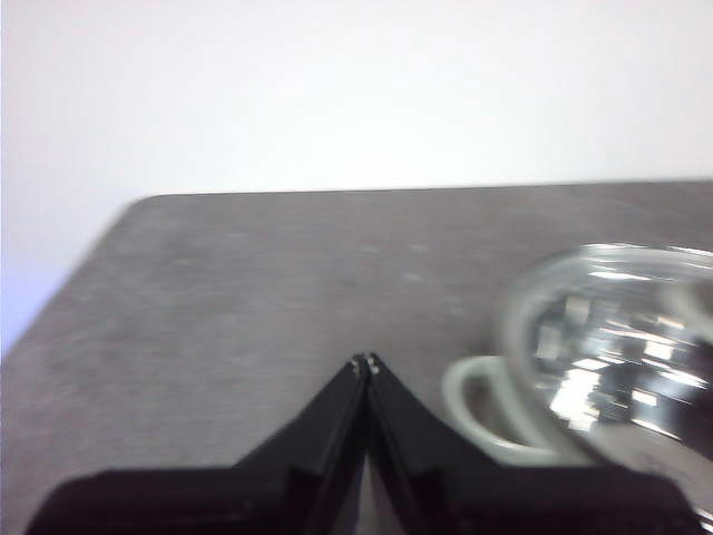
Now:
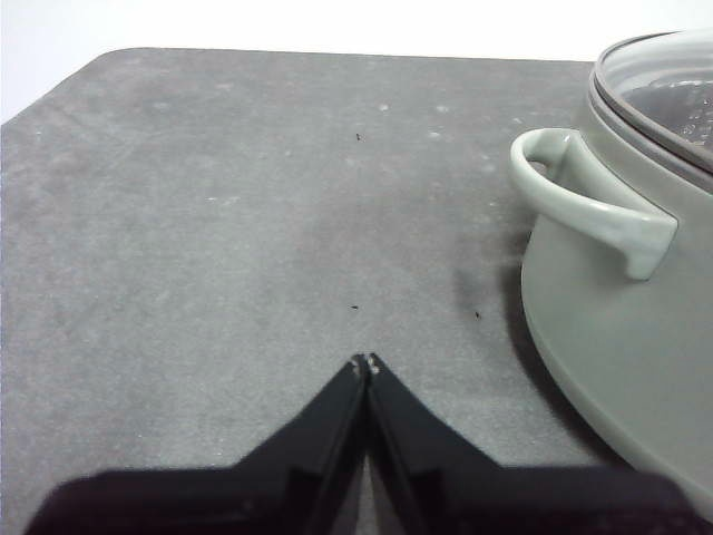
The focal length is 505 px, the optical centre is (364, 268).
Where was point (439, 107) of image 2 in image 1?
[415, 246]
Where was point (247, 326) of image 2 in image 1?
hidden
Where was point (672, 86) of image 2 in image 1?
[571, 289]
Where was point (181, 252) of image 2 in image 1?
[209, 415]
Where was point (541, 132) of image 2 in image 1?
[466, 356]
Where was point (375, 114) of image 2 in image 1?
[363, 258]
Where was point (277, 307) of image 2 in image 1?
hidden
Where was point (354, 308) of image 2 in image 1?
hidden
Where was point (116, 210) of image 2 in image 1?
[155, 375]
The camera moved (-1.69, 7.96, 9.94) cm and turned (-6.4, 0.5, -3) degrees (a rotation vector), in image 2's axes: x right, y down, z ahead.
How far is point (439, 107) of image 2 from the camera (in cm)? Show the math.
Match in image 1: (415, 246)
Lens distortion: small
With the camera's turn undone = (415, 246) rotated by (6.4, -0.5, 3) degrees = (414, 192)
Parallax in y = 192 - 107 = 85 px
Pixels from centre = 192 - 268 = -76 px
Depth = (focal length × move down - pixels from centre × move ahead) / parallax = (505 × 7.96 - (-76) × 9.94) / 85 = (4019.8 - (-755.44)) / 85 = 4775.24 / 85 = 56.2 cm
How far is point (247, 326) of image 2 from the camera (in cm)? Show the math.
Match in image 1: hidden, so can't triangulate
Estimated depth ≈ 28.9 cm
